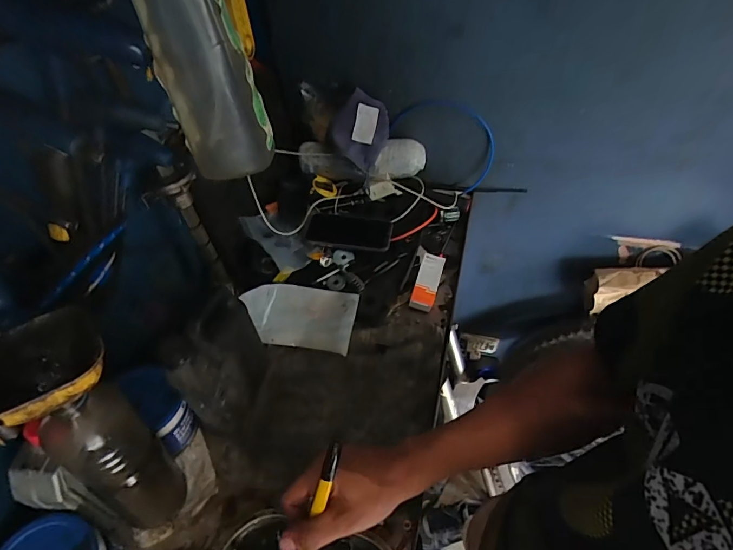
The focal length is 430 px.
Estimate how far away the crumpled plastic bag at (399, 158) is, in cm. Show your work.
Opposite edges: (375, 161), (426, 161)
Real size ≈ 10.3 cm
Apparent size = 426 - 375 = 51 px
Distance = focal length × real size / apparent size = 430 × 10.3 / 51 = 86.8 cm
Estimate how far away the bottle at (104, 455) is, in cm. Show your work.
Opposite edges: (72, 408), (163, 525)
Real size ≈ 16.2 cm
Apparent size = √((163 - 72)² + (525 - 408)²) = 148 px
Distance = focal length × real size / apparent size = 430 × 16.2 / 148 = 47.1 cm
